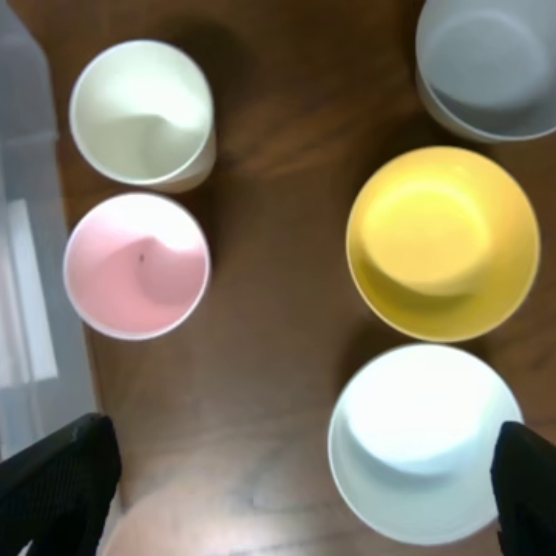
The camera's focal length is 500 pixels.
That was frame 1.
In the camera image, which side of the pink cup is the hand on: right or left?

Right

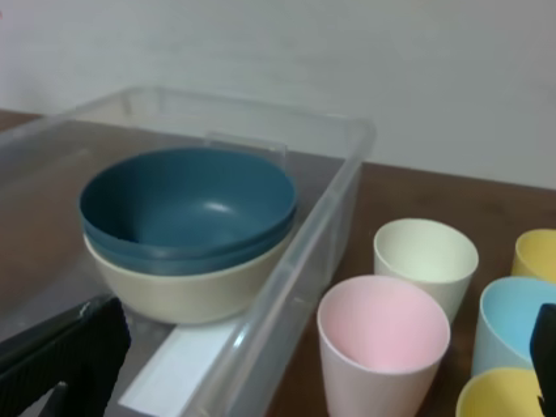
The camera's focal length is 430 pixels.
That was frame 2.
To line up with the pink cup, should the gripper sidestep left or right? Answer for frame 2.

Right

